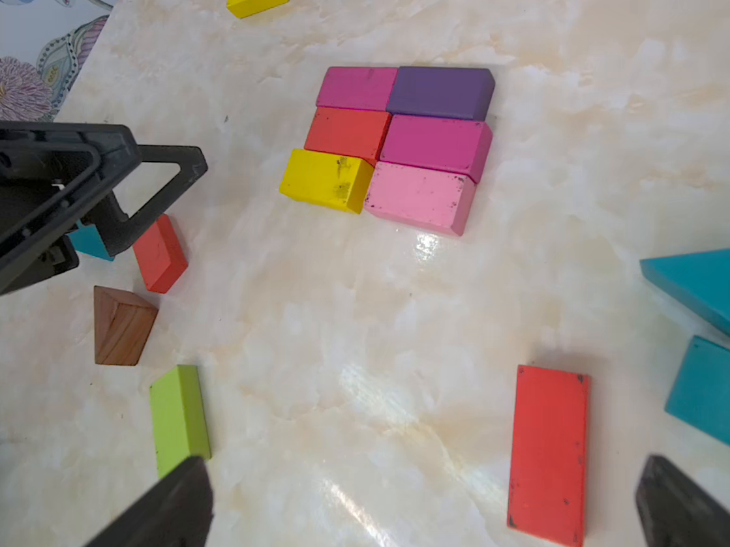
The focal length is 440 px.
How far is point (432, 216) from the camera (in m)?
0.233
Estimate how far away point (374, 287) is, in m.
0.255
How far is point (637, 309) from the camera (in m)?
0.192
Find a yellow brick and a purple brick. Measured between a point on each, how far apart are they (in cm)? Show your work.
Yellow brick: pixel (326, 179), depth ≈ 27.6 cm
Purple brick: pixel (443, 92), depth ≈ 25.2 cm
Gap across the image ≈ 8.5 cm
Depth gap = 27.6 − 25.2 = 2.4 cm
Total distance = √(gap across the image² + depth gap²) = √(8.5² + 2.4²) = 8.8 cm
